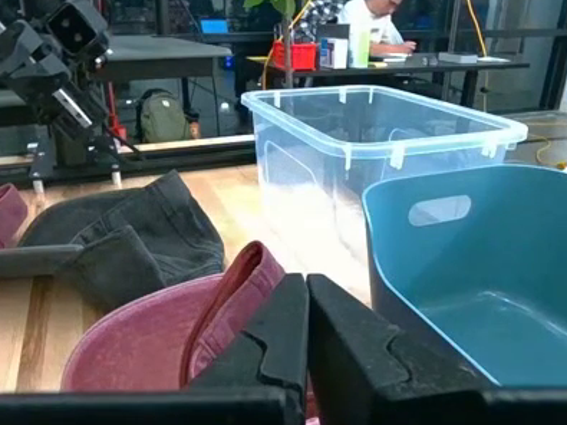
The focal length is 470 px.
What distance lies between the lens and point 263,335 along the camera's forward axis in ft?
0.242

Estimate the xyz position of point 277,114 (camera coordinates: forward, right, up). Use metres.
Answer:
(0.414, -0.005, 0.087)

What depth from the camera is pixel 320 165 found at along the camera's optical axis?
357 mm

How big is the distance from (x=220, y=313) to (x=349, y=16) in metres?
2.432

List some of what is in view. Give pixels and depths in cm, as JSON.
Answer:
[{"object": "mid-table maroon cap", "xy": [158, 341], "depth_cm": 31.6}]

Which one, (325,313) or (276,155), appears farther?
(276,155)

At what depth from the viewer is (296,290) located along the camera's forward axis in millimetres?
95

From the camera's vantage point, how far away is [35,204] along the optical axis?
601mm

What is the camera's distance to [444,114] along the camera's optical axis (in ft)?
1.497

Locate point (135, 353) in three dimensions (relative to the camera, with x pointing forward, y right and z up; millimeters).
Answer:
(308, -99, -94)

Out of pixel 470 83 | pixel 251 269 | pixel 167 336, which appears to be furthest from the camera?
pixel 470 83

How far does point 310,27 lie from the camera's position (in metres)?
2.425

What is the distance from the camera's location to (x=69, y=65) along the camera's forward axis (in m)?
0.519

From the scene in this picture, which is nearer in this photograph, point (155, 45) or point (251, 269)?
point (251, 269)

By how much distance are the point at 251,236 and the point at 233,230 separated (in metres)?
0.028

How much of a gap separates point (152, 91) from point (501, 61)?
7.217 ft

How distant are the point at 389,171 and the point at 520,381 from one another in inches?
6.71

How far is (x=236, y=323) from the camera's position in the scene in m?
0.330
